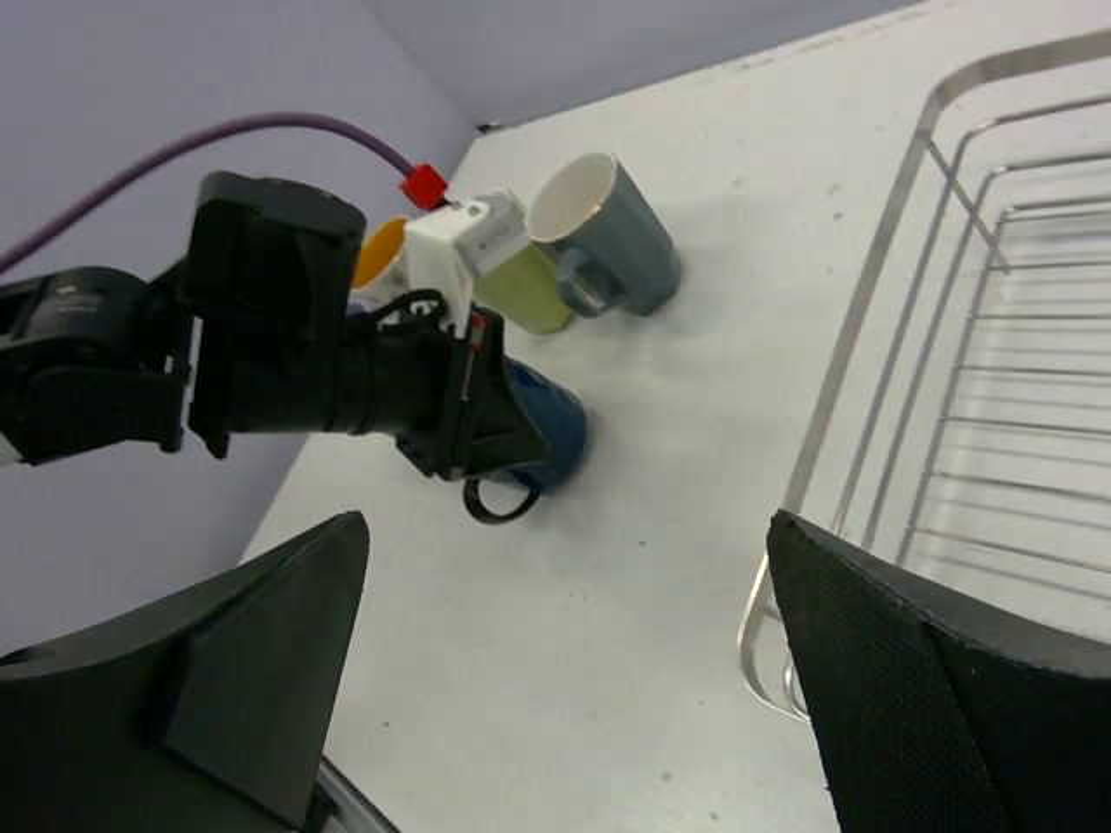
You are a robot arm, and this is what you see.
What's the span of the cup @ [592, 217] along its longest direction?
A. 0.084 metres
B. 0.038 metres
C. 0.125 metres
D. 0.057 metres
C
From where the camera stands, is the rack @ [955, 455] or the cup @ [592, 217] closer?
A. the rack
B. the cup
A
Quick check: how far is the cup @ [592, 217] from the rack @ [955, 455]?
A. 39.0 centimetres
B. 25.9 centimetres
B
